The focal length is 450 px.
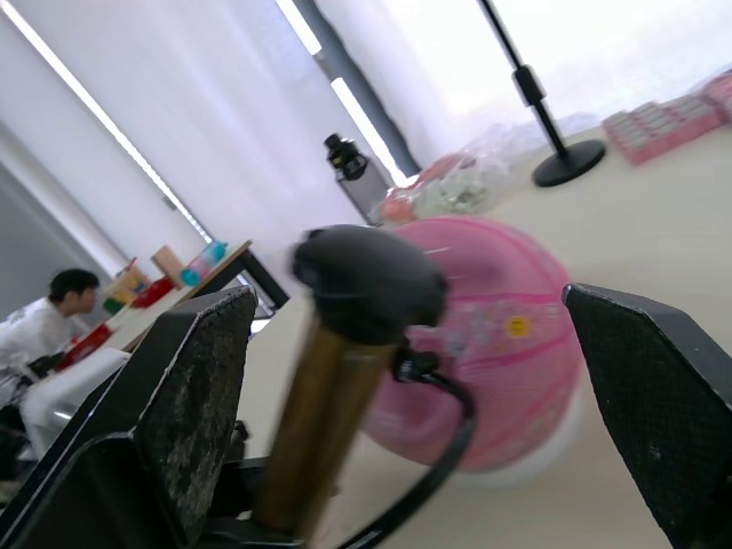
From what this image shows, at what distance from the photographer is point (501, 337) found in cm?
23.9

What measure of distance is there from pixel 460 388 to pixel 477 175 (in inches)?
18.88

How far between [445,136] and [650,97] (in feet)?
1.324

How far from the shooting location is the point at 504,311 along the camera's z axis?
0.788ft

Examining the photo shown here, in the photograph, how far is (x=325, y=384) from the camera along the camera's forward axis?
15.1cm

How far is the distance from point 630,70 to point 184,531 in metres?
0.809

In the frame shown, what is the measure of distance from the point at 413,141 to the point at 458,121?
138 mm

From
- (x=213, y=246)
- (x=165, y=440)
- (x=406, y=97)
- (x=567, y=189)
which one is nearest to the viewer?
(x=165, y=440)

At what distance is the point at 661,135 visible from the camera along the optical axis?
488 mm

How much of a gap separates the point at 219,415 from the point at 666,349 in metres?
0.074

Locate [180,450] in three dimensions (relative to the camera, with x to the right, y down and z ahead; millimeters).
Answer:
(-28, 26, 65)

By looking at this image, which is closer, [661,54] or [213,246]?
[661,54]

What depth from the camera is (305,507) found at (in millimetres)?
171

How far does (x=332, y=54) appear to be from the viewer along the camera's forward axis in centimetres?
99.0

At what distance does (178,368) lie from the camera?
0.214 ft

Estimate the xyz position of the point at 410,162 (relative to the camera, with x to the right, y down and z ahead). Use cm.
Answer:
(10.0, -26.1, 107.8)

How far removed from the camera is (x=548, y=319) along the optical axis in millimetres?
239

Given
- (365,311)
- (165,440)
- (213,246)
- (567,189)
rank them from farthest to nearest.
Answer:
(213,246)
(567,189)
(365,311)
(165,440)

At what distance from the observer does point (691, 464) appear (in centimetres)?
6.3

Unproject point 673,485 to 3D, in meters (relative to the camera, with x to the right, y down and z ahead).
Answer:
(0.046, 0.033, 0.067)

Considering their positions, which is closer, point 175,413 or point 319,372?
point 175,413

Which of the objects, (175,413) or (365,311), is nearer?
(175,413)

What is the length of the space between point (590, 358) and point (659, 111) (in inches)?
22.59
